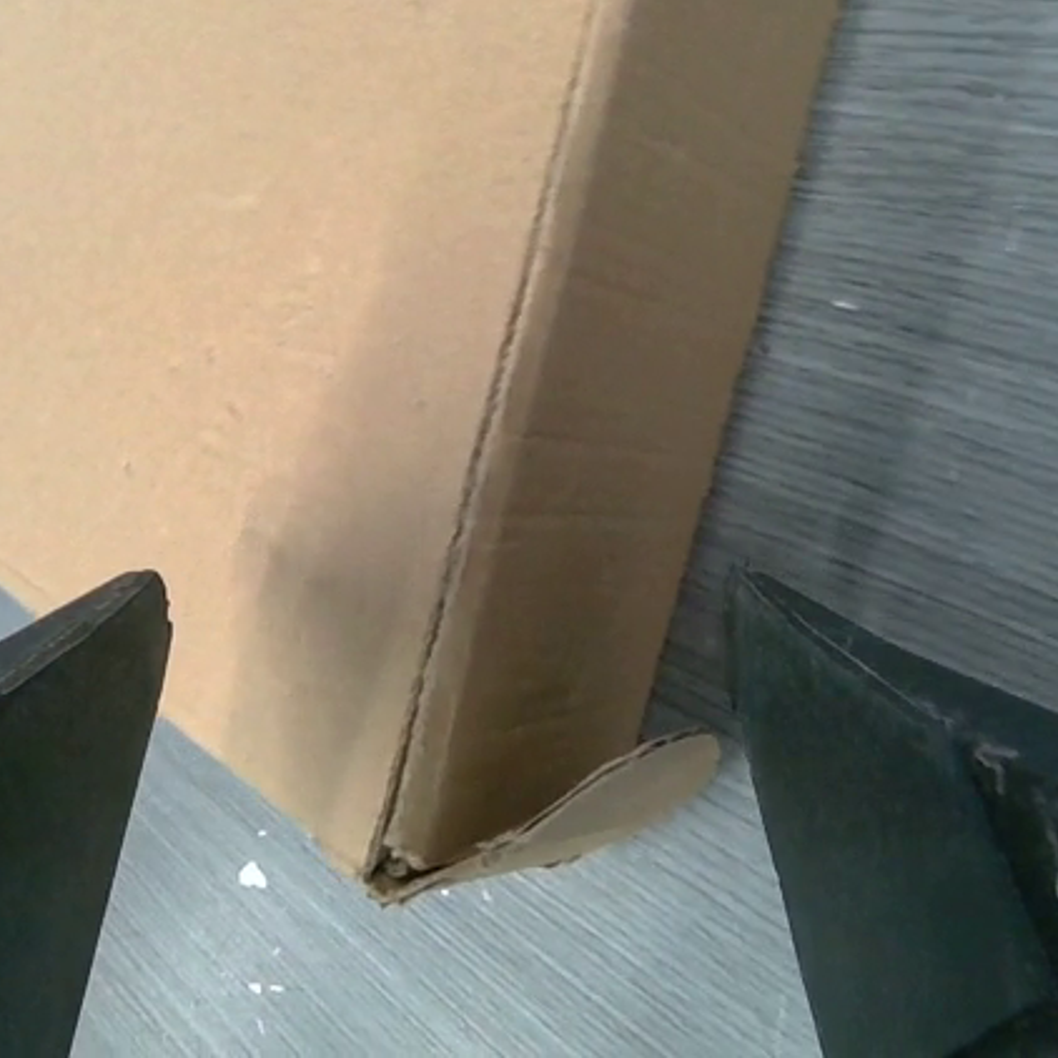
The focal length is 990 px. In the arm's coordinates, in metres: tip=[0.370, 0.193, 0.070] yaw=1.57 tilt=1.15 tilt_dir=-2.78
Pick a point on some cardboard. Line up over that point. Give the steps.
Cardboard: at (329, 206)
Going straight down, the gripper lands at: (433, 585)
Offset right in the image ~ -0.016 m
Offset up in the image ~ 0.062 m
Image right, in the arm's axes = (cos(yaw), sin(yaw)) = (cos(1.57), sin(1.57)) = (0.001, 1.000)
Image up, in the arm's axes = (-sin(yaw), cos(yaw)) = (-1.000, 0.001)
Move = offset right * image right + offset up * image up = -0.016 * (0.001, 1.000) + 0.062 * (-1.000, 0.001) = (-0.062, -0.016) m
Target = tip + move = (0.370, 0.193) + (-0.062, -0.016) = (0.308, 0.177) m
Length of the move = sqrt((-0.062)**2 + (-0.016)**2) = 0.064 m
Lined up to begin with (within 0.02 m)? 0.064 >= 0.02, so no
